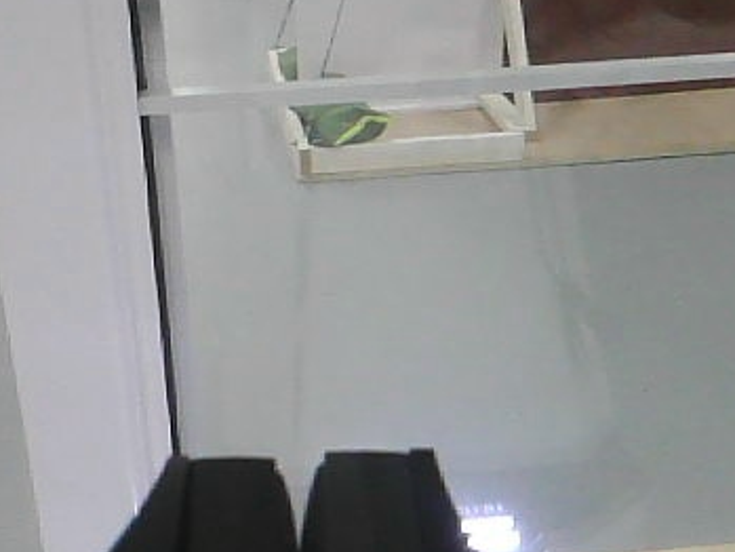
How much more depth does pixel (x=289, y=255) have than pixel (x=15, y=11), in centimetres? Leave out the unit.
8.9

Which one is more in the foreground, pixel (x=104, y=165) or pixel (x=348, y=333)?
pixel (x=104, y=165)

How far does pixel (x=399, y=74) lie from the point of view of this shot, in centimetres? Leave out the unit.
50.9

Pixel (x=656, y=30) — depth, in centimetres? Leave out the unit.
52.3

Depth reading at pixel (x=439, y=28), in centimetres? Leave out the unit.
50.4

